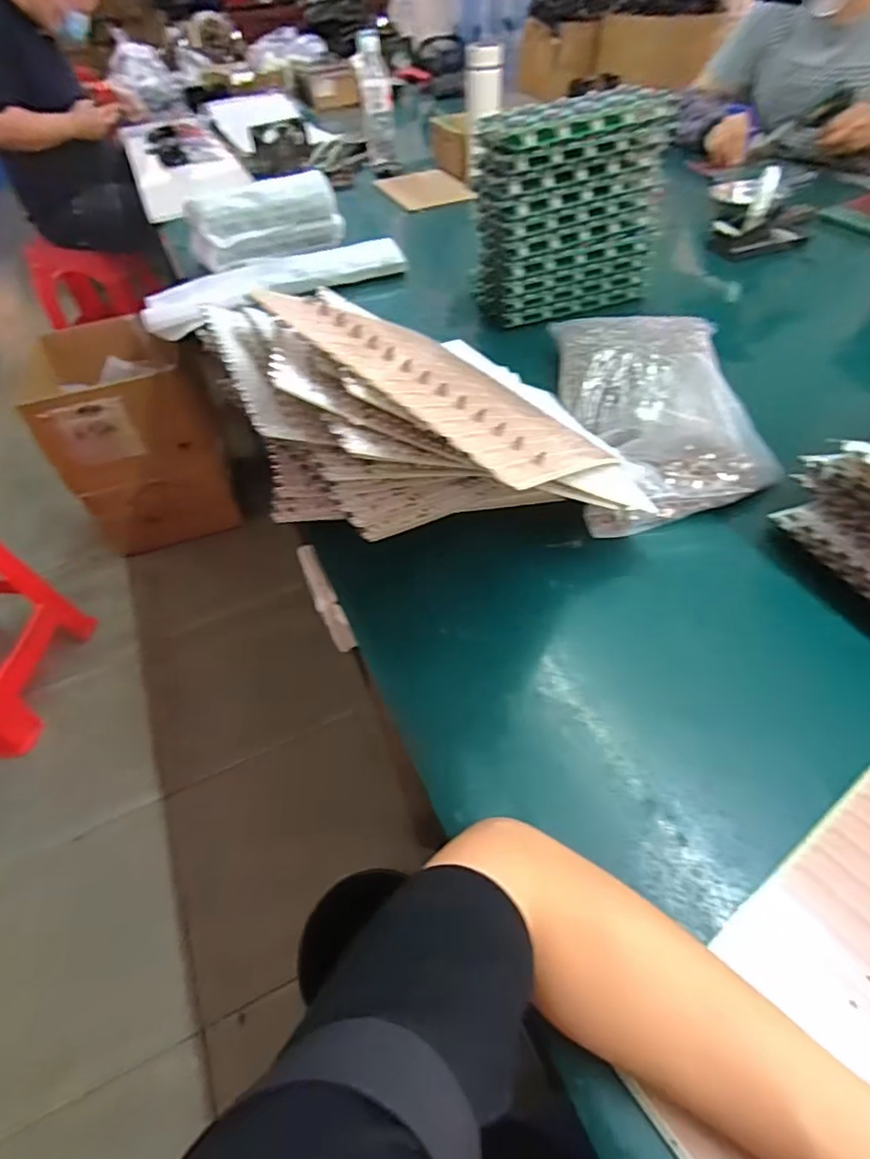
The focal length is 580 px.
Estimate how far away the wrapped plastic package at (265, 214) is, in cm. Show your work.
Opposite edges: (189, 237), (338, 205)
Real span ~ 27.1 cm
Span in the image = sqrt((338 - 189)**2 + (237 - 205)**2) = 152 px
Distance from the camera = focal length * real span / span in the image = 580 * 27.1 / 152 = 103.4 cm
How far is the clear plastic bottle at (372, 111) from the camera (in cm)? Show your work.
Opposite edges: (365, 29), (390, 174)
Real span ~ 35.4 cm
Span in the image = sqrt((390 - 365)**2 + (174 - 29)**2) = 147 px
Distance from the camera = focal length * real span / span in the image = 580 * 35.4 / 147 = 139.7 cm
